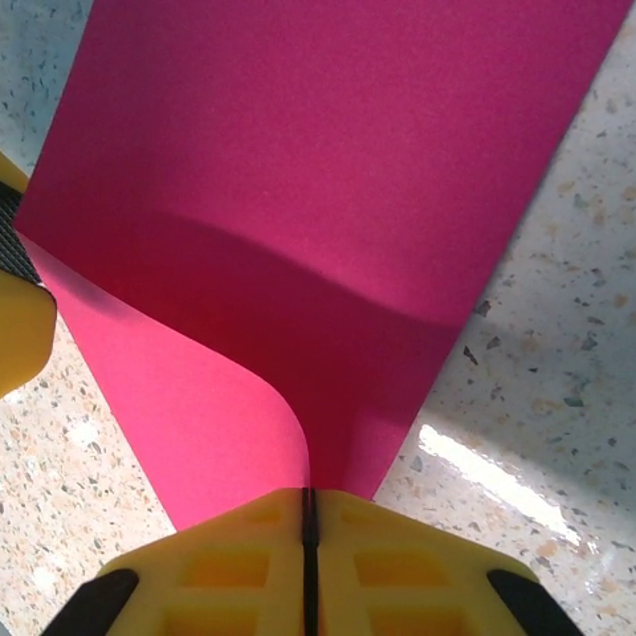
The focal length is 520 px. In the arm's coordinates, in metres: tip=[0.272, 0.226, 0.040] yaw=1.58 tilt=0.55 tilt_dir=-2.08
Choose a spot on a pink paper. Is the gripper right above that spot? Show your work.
Pink paper: pixel (290, 184)
Spot straight below the gripper: (368, 453)
Offset right in the image ≈ -0.016 m
Offset up in the image ≈ 0.059 m
Image right, in the arm's axes = (cos(yaw), sin(yaw)) = (cos(1.58), sin(1.58)) = (-0.009, 1.000)
Image up, in the arm's axes = (-sin(yaw), cos(yaw)) = (-1.000, -0.009)
Move = offset right · image right + offset up · image up = -0.016 · (-0.009, 1.000) + 0.059 · (-1.000, -0.009) = (-0.059, -0.017) m
Target = tip + move = (0.272, 0.226) + (-0.059, -0.017) = (0.213, 0.209) m
Distance to move = √((-0.059)² + (-0.017)²) = 0.061 m
Lined up (within 0.02 m)? 0.061 ≥ 0.02, so no
